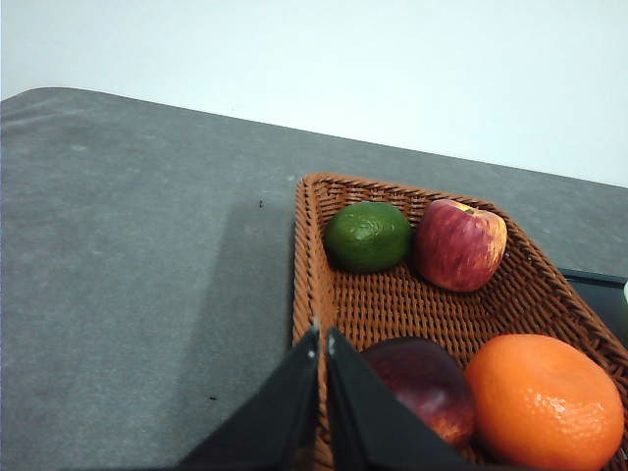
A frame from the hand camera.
> From the camera's view, which side of the green fruit at (367,235) should you push, right or left, to slide it away from the orange at (548,406)?
Right
> To stop the orange at (548,406) from being pushed sideways into the green fruit at (367,235), which side of the orange at (548,406) should a stopper go on, right or left, as the camera sees it?
Left
> Is a small rightward camera yaw a good way to centre the basket at (528,298)?
Yes
> Using clock directions with 12 straight ahead, is the apple at (458,237) nearer 9 o'clock or 3 o'clock for someone in front of the camera facing it?
9 o'clock
> Suppose the image is a map with north at the top. Is the apple at (458,237) north of the orange at (548,406)?
Yes
